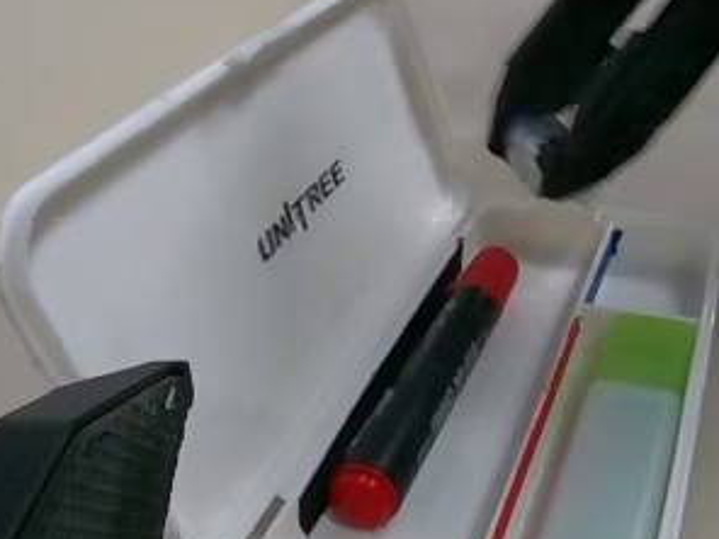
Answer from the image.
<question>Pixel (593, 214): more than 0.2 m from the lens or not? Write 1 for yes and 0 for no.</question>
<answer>1</answer>
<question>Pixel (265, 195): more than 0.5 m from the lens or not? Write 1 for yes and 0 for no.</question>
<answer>0</answer>
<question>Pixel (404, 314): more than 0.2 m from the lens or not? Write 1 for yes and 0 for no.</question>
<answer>1</answer>
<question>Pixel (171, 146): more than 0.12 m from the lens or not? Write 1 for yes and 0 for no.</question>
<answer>1</answer>
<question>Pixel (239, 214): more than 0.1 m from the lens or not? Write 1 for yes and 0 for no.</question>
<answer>1</answer>
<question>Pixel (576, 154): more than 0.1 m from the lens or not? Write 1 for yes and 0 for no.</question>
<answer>1</answer>
